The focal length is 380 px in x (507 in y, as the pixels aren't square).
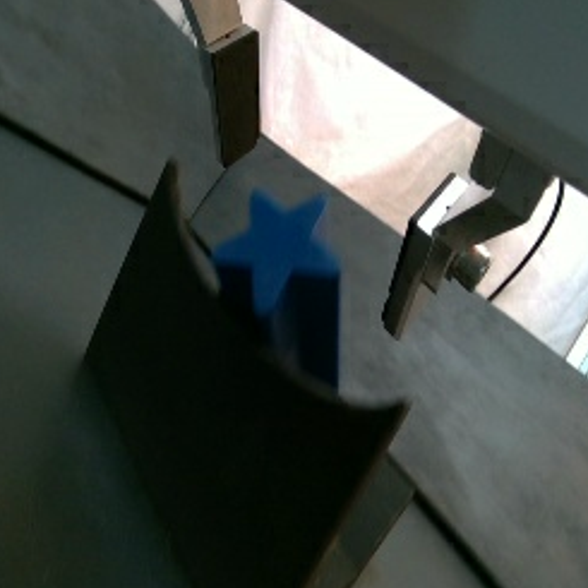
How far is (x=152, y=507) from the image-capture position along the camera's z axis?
0.418 feet

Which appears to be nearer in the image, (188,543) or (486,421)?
(188,543)

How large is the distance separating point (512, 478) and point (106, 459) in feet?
0.99

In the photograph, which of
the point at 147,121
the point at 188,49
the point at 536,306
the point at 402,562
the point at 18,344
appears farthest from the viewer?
the point at 188,49

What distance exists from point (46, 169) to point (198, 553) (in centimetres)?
29.9

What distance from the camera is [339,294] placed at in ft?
0.41

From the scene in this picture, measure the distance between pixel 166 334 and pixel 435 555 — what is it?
0.21m

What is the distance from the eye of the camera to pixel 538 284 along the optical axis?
483 mm

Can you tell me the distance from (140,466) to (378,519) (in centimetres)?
10.8

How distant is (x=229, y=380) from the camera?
12.0 centimetres

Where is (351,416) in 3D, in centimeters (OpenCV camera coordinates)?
(1.5, 2.4, 9.8)

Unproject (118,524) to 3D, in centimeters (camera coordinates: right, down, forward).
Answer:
(-5.4, 5.3, 11.4)

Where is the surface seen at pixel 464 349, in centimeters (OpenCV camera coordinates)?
(16.9, 4.1, 37.5)

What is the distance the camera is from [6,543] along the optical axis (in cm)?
9.0

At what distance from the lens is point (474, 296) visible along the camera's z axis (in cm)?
41.8

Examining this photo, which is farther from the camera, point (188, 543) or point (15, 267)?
point (15, 267)

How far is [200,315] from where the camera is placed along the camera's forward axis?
130mm

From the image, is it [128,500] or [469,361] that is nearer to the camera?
[128,500]

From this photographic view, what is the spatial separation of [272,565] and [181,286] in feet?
0.25

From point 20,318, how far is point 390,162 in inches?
21.12

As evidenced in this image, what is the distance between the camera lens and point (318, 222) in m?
0.13

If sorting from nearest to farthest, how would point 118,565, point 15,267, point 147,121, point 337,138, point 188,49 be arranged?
1. point 118,565
2. point 15,267
3. point 147,121
4. point 188,49
5. point 337,138

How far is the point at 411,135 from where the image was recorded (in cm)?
58.2
